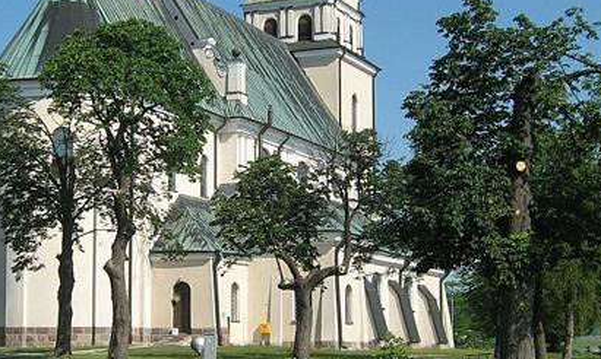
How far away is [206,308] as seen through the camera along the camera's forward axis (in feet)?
174

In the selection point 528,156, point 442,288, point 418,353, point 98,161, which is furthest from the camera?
point 442,288

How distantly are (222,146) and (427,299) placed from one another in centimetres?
1710

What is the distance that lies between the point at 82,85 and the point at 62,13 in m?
20.3

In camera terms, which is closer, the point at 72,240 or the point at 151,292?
the point at 72,240

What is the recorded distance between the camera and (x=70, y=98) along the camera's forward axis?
32.8 m

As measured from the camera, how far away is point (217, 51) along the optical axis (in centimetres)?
6105

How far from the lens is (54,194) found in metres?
37.4

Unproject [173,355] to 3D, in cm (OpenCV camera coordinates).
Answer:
(-480, 667, 4244)

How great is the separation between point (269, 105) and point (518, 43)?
35.1 m

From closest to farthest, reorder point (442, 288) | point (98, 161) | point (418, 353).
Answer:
point (98, 161) → point (418, 353) → point (442, 288)

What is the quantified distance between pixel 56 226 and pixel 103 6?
59.3 ft

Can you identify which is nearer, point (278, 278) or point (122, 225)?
point (122, 225)

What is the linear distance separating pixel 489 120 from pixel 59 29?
26.6 metres

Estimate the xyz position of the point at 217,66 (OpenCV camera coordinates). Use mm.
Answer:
(-4416, -5998, 59994)

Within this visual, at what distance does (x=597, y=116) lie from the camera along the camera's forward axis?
2892cm

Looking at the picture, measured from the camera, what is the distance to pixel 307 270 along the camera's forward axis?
39.1 metres

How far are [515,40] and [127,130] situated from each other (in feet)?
38.2

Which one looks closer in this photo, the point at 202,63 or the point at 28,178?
the point at 28,178

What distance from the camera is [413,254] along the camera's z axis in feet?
106

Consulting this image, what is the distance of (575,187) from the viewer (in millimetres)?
30752

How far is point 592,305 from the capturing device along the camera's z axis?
3893cm

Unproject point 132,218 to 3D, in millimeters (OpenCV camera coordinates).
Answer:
(-5199, 1194, 34754)
